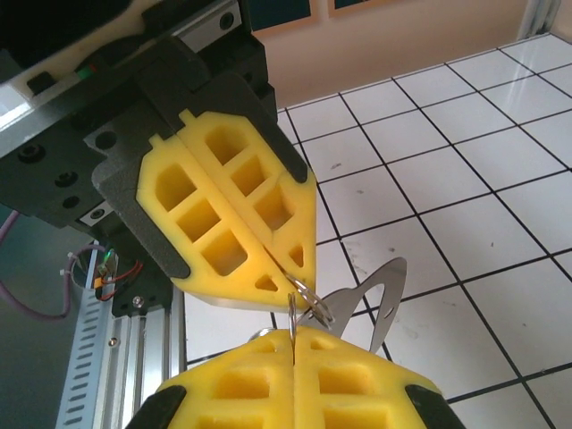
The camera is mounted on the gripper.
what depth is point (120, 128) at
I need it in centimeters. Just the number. 9.8
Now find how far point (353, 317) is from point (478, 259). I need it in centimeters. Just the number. 15.2
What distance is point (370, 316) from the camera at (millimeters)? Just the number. 362
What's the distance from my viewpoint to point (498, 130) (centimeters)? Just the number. 50.2
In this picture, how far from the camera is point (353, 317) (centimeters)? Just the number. 36.5
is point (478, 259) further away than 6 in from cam yes
